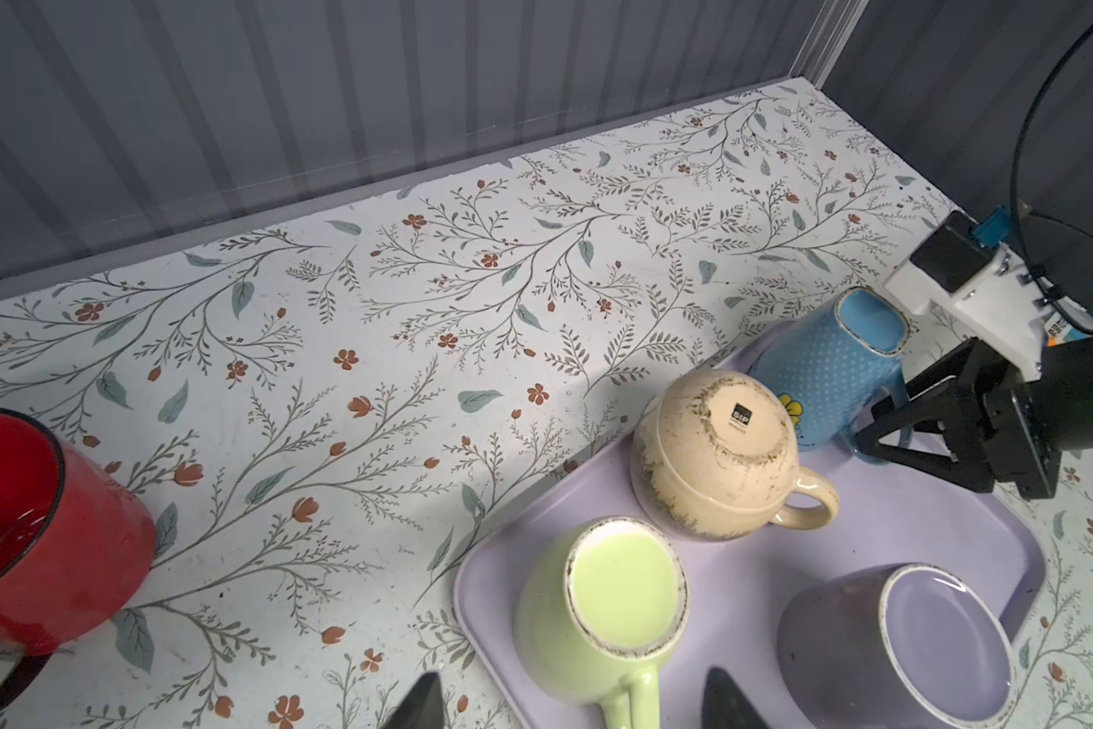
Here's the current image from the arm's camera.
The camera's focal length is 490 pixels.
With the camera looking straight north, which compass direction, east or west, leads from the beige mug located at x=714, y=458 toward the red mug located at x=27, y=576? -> west
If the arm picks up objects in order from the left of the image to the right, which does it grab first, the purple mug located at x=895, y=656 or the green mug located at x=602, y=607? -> the green mug
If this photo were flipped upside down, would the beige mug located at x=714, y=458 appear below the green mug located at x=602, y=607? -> yes
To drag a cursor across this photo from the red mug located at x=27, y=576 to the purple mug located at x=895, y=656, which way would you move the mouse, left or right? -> right
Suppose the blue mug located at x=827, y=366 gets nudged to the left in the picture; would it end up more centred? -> yes
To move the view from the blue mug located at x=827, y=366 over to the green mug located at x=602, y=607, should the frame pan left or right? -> left
